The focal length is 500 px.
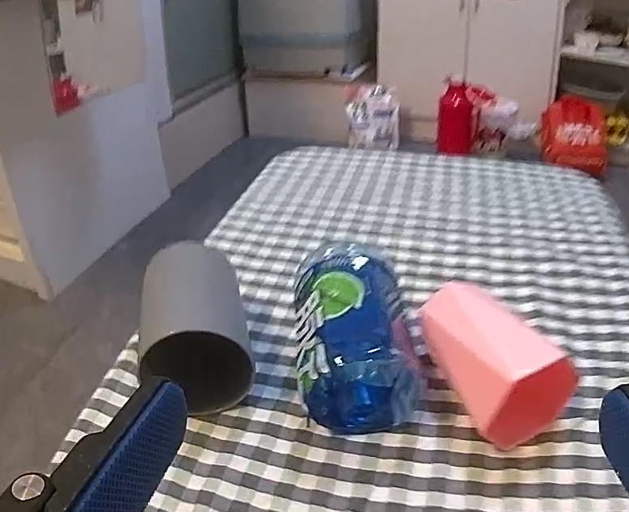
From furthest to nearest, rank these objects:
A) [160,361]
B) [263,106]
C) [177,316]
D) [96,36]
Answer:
[263,106], [96,36], [160,361], [177,316]

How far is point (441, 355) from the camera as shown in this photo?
0.284 metres

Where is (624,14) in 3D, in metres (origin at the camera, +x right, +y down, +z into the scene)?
(1.227, -0.995, 1.568)

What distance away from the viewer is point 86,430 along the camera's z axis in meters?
0.290

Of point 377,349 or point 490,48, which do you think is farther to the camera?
point 490,48

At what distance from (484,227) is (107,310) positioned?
1.042m

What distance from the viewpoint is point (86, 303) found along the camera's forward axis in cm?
123.8

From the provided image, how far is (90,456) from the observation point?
79 mm

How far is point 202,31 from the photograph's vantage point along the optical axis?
1764 mm

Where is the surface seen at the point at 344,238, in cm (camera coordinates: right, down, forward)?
(2.8, -1.6, 45.8)

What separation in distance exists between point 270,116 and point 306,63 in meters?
0.296

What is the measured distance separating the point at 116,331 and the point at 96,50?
0.773 metres

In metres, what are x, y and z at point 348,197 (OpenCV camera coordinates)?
(0.036, -0.061, 0.523)

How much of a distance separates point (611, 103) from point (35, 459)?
2195 mm

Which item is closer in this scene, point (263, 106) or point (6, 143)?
point (6, 143)

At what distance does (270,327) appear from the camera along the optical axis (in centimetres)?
36.4

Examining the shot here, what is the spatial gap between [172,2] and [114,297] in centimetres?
103.1

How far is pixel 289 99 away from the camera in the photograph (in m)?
2.021

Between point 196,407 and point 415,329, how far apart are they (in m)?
0.161

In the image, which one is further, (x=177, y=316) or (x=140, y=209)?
(x=140, y=209)

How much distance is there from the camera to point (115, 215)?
1.464 metres

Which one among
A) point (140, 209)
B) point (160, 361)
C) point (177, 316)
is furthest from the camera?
point (140, 209)

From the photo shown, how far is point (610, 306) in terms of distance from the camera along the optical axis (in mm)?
343
